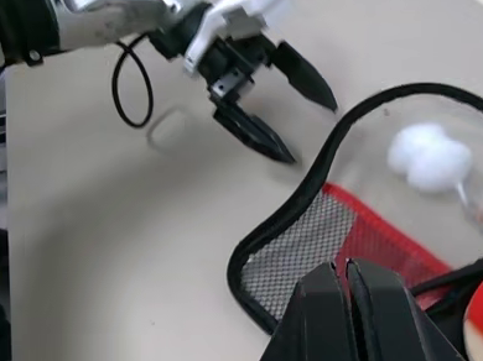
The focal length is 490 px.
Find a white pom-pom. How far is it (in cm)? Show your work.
Location: (441, 167)
Opposite edges: (427, 191), (453, 139)
Size in pixels = √((453 − 427)² + (191 − 139)²) = 58 px
Actual size ≈ 4.7 cm
Distance from the camera = focal length × actual size ÷ size in pixels = 490 × 4.7 ÷ 58 = 39.7 cm
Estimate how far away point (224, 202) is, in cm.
40.1
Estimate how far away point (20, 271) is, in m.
0.367
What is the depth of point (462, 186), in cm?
40.2
